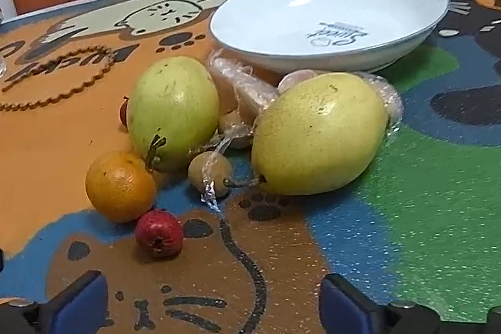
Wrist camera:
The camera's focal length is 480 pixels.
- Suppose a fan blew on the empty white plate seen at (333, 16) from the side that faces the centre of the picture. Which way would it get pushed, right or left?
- right
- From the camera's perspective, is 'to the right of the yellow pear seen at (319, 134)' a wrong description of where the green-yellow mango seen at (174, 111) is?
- yes
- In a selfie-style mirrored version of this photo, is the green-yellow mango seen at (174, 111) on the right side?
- yes
